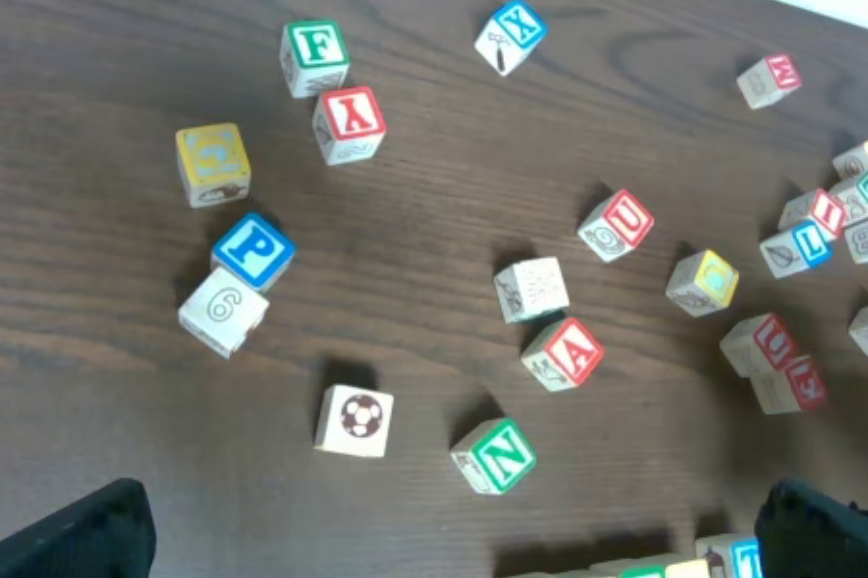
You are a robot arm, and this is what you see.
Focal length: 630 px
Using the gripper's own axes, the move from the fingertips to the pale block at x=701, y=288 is 6.4 inches to the right, 4.0 inches down and 11.7 inches forward.
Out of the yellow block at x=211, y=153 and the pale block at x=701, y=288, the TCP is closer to the yellow block.
